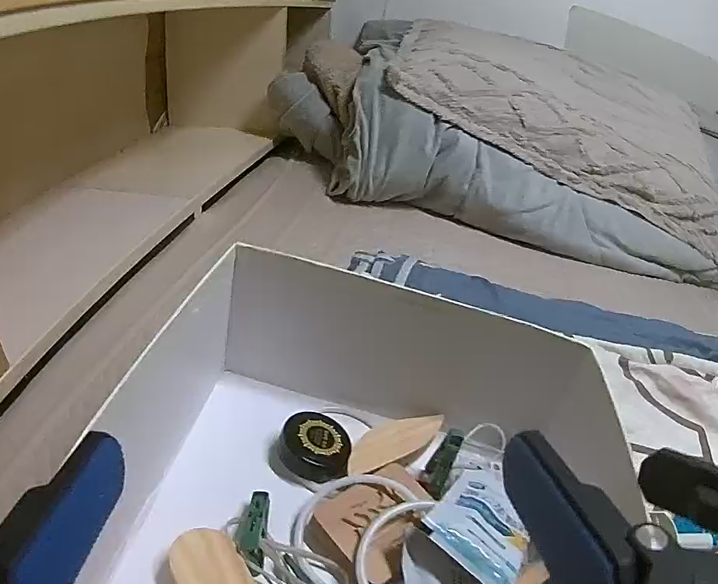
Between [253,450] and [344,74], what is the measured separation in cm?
63.6

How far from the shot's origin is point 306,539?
0.259 metres

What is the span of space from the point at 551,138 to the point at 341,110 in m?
0.344

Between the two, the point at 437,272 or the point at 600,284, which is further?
the point at 600,284

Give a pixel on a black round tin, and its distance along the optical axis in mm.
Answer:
(313, 438), 303 mm

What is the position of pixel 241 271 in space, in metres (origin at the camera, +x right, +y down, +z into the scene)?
(-0.079, -0.014, 0.318)

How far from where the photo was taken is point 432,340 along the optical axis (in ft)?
1.070

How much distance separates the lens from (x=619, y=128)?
2.480ft

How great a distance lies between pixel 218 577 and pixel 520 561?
0.168m

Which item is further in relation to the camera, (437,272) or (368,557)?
(437,272)

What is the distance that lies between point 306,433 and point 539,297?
0.361 m

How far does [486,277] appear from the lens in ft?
2.003

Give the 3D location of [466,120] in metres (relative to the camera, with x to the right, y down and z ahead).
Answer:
(0.168, -0.262, 0.692)

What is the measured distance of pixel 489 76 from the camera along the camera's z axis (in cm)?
72.3

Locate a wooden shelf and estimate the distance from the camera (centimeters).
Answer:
[64, 204], 55.3 centimeters

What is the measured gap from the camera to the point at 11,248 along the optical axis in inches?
17.67

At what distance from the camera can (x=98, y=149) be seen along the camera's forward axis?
69.0 cm

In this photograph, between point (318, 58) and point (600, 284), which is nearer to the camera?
point (600, 284)

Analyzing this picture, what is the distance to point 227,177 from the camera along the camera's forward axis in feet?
2.221

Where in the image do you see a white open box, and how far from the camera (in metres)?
(416, 307), 0.315 metres
